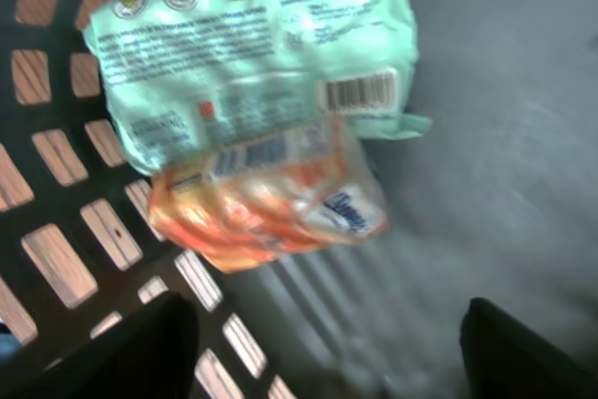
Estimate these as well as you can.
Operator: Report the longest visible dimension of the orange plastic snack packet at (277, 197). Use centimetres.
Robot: Roughly 7.5 cm.
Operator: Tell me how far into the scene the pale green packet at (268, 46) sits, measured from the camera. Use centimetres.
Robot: Roughly 14.7 cm.
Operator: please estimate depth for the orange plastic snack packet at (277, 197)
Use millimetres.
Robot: Roughly 132 mm.
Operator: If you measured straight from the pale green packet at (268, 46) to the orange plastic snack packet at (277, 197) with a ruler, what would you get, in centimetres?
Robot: Roughly 5.4 cm.
